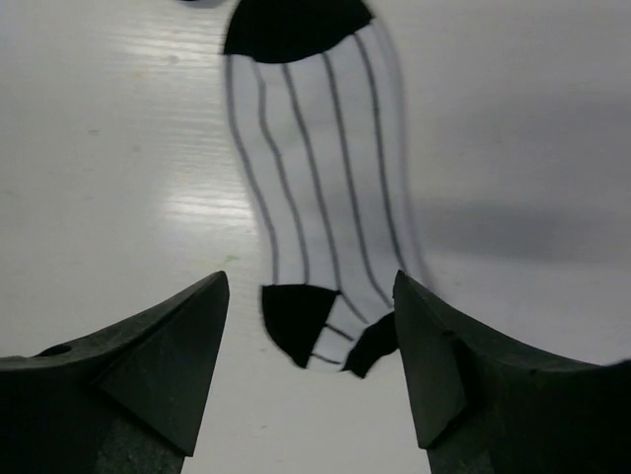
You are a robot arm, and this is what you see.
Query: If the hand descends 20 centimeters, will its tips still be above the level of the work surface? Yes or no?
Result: No
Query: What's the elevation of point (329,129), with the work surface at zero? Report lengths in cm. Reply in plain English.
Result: It's 0.0 centimeters up.
